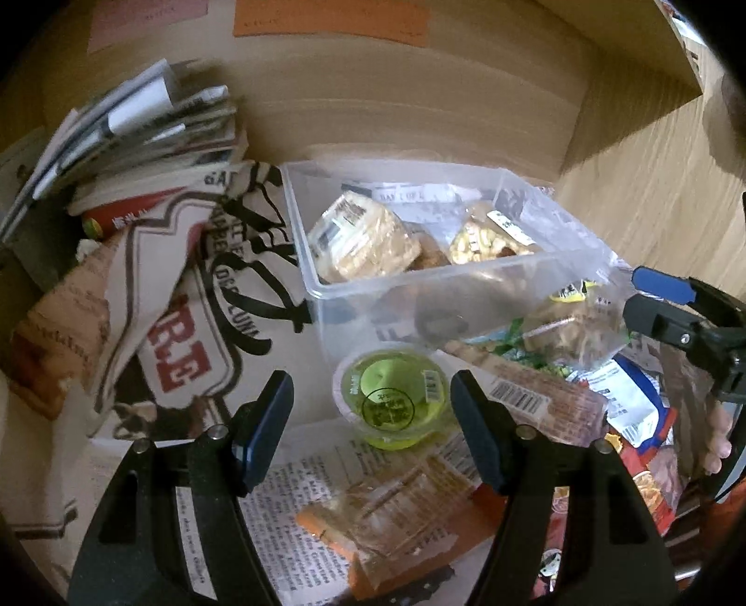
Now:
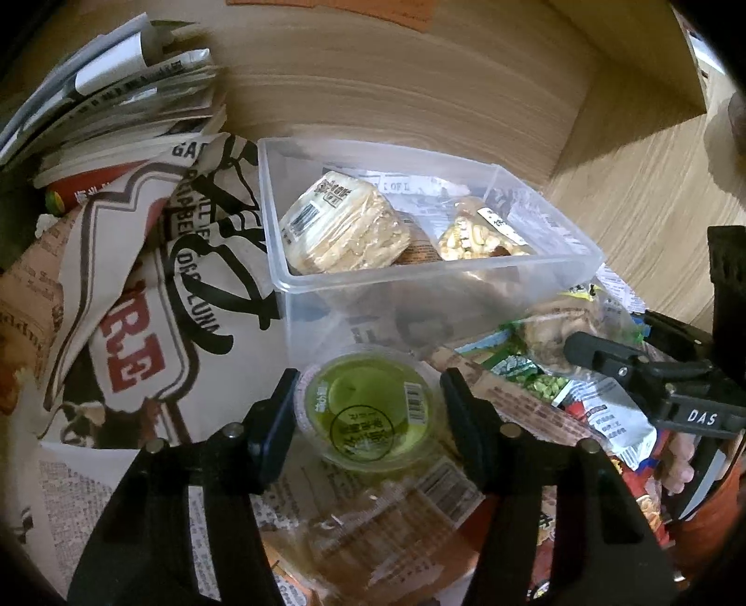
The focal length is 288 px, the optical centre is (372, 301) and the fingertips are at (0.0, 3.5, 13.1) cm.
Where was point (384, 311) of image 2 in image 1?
[403, 311]
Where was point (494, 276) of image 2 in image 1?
[502, 274]
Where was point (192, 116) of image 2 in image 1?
[219, 147]
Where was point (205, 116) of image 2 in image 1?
[230, 147]
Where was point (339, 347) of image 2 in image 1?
[365, 344]
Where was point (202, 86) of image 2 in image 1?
[224, 119]
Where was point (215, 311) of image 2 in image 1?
[254, 318]
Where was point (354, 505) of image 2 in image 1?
[380, 478]
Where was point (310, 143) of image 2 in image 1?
[328, 164]
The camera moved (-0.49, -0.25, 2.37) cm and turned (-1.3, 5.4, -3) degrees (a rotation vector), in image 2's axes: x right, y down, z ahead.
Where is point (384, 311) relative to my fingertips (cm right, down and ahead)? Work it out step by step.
In image 1: (403, 311)
Lens distortion: small
Corrected for the turn = (403, 311) rotated by (1.3, -5.4, 3) degrees = (375, 305)
Disparity in x = 375 - 384 = -9 px, too small to triangulate
Estimated depth ≈ 12.2 cm
Right of the camera = (x - centre x) × depth / focal length = (384 - 372) × 12.2 / 288 = 0.5 cm
Down from the camera = (y - centre y) × depth / focal length = (311 - 301) × 12.2 / 288 = 0.4 cm
From the fingertips = (right, down, depth) - fingertips = (0.5, 0.4, 12.2) - (0.0, 3.5, 13.1) = (0.5, -3.1, -0.9) cm
Between the fingers? no
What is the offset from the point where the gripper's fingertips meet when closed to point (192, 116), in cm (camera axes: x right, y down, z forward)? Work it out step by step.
In image 1: (219, 147)
Lens distortion: too large to triangulate
Estimated depth ≈ 13.2 cm
Right of the camera ≈ -11.8 cm
Down from the camera ≈ -12.2 cm
From the fingertips = (right, down, depth) - fingertips = (-11.8, -12.2, 13.2) - (0.0, 3.5, 13.1) = (-11.8, -15.7, 0.1) cm
Between the fingers? no
